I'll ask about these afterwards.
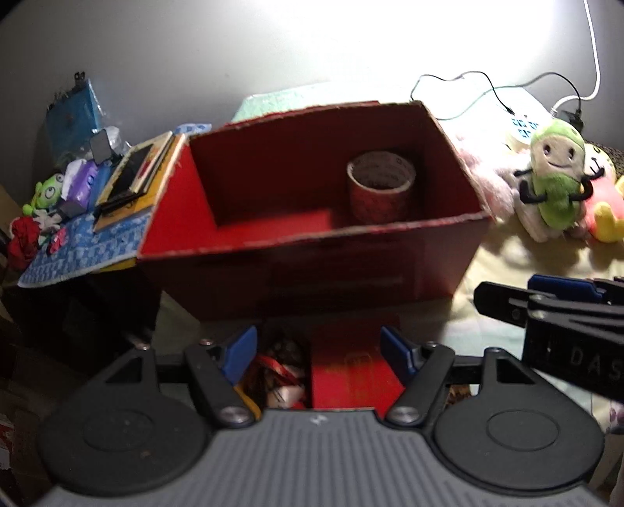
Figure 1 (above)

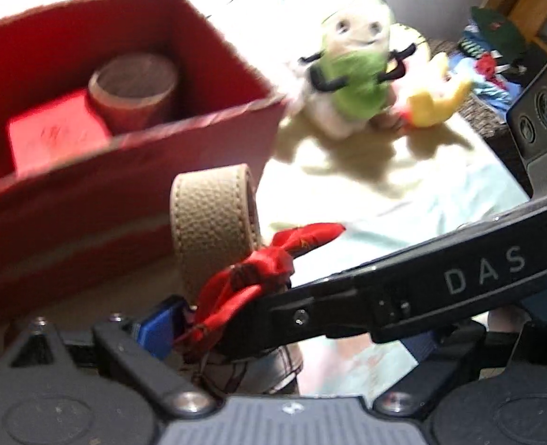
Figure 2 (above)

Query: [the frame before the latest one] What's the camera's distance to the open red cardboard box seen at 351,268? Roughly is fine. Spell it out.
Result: twenty-two centimetres
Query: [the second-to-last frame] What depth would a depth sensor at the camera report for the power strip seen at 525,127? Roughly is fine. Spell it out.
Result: thirty-nine centimetres
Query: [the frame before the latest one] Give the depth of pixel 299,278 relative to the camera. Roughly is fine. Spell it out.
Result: twenty-three centimetres
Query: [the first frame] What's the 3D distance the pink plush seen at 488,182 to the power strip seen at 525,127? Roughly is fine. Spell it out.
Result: twenty-six centimetres
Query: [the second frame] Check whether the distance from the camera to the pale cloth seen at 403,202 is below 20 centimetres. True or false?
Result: false
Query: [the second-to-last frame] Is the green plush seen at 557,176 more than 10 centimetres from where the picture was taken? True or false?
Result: true
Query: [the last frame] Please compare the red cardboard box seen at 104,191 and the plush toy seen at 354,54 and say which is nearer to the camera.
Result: the red cardboard box
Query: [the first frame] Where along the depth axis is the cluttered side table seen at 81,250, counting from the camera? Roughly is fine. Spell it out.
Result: forty-three centimetres
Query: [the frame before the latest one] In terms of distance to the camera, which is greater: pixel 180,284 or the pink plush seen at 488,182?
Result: the pink plush seen at 488,182
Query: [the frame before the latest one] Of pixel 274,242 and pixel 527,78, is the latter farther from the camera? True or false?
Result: true
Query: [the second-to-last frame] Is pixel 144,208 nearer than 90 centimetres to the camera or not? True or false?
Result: true
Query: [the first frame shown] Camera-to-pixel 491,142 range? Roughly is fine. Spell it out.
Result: forty-two centimetres
